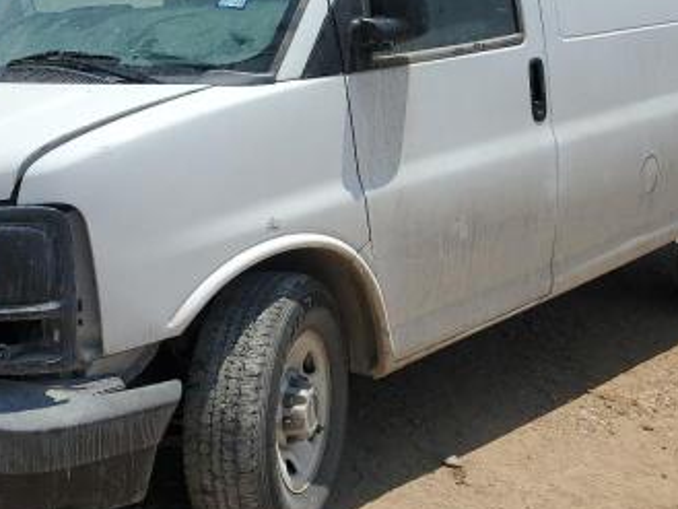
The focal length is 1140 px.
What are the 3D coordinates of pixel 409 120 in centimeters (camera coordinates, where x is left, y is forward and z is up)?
(-23, 382, 45)

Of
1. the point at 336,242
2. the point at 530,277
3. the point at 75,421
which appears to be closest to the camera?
the point at 75,421

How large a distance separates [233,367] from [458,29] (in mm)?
1575

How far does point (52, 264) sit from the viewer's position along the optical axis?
290cm

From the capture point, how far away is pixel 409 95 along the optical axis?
12.5 ft

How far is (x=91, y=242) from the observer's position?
293 cm

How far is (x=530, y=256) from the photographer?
4467mm

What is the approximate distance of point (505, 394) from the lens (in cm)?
510

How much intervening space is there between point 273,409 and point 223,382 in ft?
0.62

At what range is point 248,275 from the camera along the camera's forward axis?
3.43 m

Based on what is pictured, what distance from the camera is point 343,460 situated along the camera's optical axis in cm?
435

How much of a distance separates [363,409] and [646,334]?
6.38ft

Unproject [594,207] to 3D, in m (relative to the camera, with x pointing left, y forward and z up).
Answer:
(-1.05, 4.77, 0.20)

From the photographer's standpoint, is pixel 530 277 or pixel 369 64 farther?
pixel 530 277

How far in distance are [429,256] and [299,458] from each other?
81 cm

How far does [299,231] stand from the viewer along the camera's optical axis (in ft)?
11.3

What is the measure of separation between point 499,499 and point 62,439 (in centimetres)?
183

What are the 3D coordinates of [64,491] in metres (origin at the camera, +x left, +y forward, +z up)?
(0.71, 2.99, -0.62)

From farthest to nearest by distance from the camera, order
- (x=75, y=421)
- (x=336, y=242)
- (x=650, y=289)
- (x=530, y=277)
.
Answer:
(x=650, y=289), (x=530, y=277), (x=336, y=242), (x=75, y=421)

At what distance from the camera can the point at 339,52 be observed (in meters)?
3.57

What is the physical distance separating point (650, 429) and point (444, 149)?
1693 millimetres

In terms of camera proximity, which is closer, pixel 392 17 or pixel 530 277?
pixel 392 17

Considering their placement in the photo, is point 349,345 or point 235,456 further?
point 349,345
